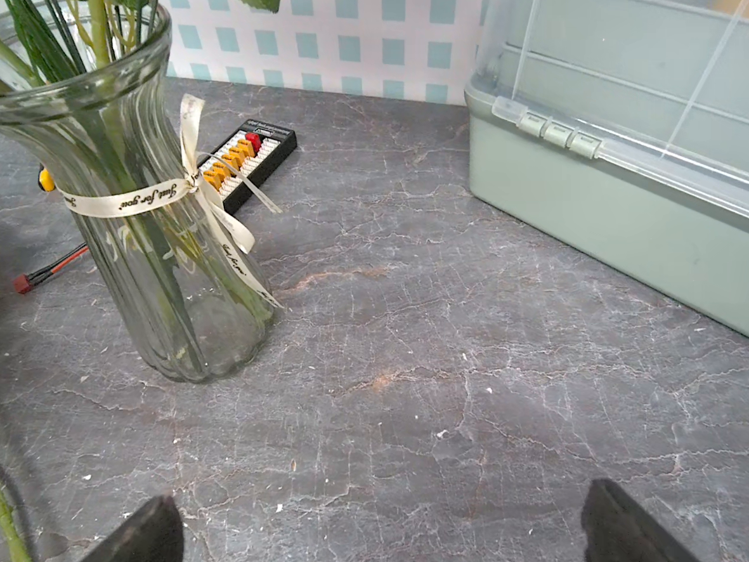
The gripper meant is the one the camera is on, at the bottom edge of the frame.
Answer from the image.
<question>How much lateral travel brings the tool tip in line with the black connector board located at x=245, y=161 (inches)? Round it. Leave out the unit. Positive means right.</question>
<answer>-6</answer>
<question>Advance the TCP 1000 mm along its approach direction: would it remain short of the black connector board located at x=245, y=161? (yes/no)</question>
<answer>No.</answer>
